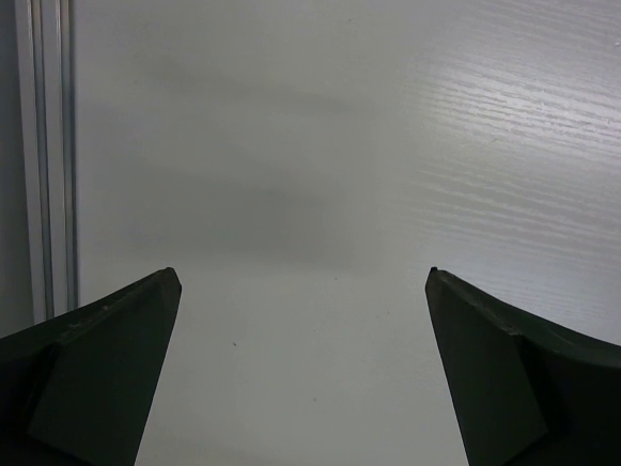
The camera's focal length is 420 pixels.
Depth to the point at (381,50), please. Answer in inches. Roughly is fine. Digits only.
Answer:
8
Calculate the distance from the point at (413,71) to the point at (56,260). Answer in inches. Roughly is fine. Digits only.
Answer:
10
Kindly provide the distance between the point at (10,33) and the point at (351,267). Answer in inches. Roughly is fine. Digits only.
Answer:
9
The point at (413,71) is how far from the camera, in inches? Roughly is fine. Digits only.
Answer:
8
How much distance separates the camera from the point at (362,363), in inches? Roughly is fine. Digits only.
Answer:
11
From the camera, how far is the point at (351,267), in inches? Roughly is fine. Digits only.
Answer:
10
